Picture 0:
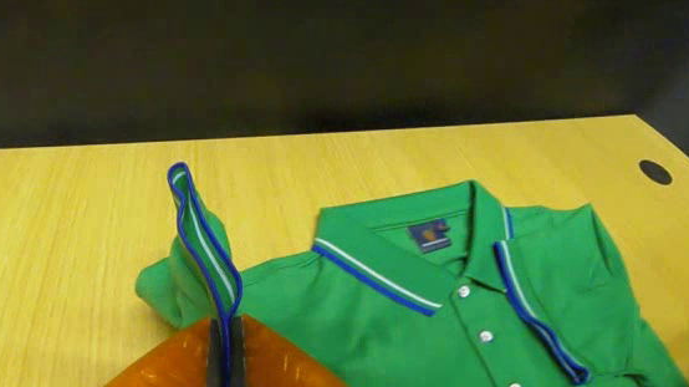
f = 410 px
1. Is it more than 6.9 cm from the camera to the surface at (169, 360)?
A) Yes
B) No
A
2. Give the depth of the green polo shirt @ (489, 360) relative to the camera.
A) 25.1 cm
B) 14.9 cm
A
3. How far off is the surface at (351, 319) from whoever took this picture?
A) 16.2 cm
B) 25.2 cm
B
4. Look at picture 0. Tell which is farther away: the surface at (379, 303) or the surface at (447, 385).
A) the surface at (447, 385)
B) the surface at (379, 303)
B
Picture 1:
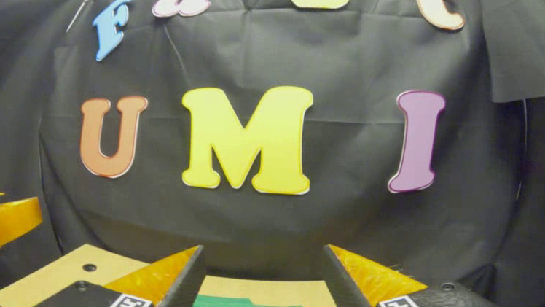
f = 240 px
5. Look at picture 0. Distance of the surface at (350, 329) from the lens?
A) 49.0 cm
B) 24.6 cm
B
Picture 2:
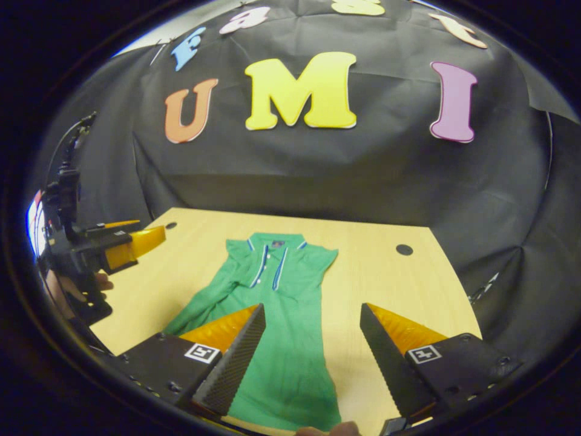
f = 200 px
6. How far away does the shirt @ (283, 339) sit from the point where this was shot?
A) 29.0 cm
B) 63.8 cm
A
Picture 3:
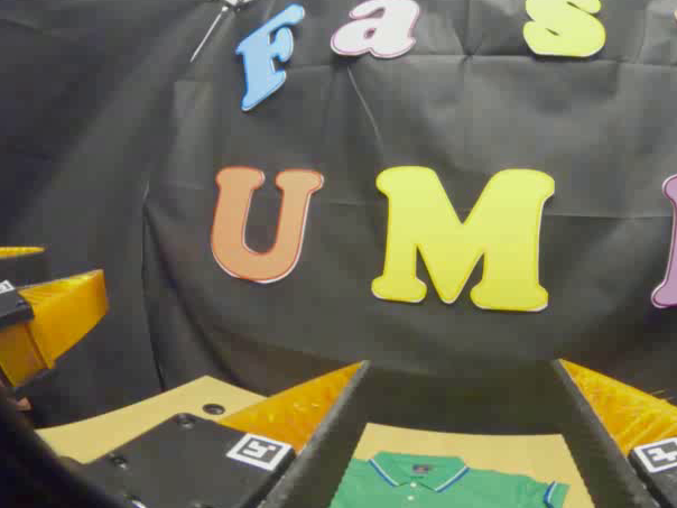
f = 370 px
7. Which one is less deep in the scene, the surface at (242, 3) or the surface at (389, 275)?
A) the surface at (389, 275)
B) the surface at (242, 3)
A
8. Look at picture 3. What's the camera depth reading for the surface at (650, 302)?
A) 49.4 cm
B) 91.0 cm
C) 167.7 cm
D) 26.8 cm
A
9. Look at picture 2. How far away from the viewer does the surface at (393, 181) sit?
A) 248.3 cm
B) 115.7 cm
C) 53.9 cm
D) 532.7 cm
C
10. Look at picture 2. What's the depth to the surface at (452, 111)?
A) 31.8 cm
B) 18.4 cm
A
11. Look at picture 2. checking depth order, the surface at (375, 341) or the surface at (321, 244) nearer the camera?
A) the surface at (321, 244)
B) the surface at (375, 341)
B
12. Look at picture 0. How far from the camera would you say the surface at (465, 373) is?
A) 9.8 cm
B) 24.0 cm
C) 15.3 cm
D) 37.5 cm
B
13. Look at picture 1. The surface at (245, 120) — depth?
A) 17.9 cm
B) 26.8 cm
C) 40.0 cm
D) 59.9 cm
D
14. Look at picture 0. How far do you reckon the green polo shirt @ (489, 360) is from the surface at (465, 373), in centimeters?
2.3 cm.
